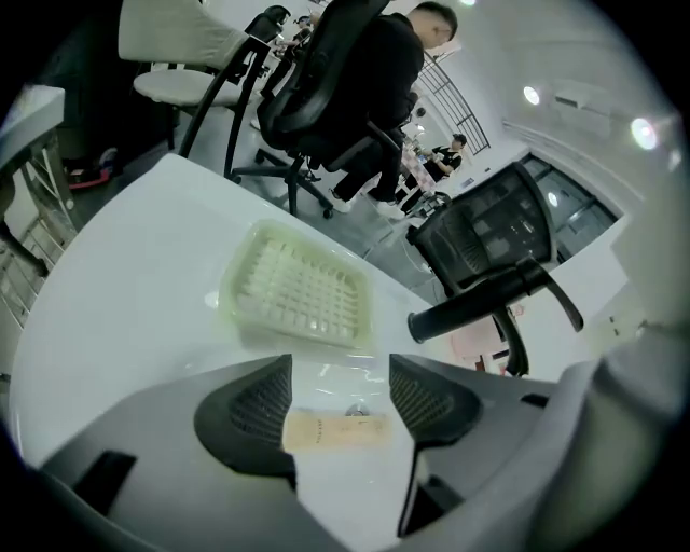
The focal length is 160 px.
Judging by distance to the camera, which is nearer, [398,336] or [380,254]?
[398,336]

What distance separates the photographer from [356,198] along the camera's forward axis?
164.5 centimetres

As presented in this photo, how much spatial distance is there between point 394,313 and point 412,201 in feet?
6.785

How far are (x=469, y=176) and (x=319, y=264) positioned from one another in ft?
20.891

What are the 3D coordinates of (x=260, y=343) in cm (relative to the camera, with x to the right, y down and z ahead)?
(-5.4, 4.4, 9.6)

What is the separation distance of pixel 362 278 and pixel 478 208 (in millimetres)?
744

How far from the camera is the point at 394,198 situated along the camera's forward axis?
1.082 m

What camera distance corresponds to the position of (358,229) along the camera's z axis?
4.409 feet

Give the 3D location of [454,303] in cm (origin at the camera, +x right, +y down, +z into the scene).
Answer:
(13.8, 3.3, 17.9)

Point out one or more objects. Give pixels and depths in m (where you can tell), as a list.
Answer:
- black faucet [484, 303]: 0.152 m
- pale yellow-green soap dish [299, 297]: 0.130 m
- tan strip [333, 433]

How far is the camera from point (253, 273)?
0.113 metres

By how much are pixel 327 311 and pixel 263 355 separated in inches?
2.52

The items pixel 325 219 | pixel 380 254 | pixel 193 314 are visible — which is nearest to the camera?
pixel 193 314

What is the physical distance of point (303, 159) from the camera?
79.1cm

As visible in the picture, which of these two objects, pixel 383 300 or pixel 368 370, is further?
pixel 383 300

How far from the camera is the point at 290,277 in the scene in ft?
0.432

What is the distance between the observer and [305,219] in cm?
96.0

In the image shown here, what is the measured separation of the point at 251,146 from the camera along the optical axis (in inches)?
37.42
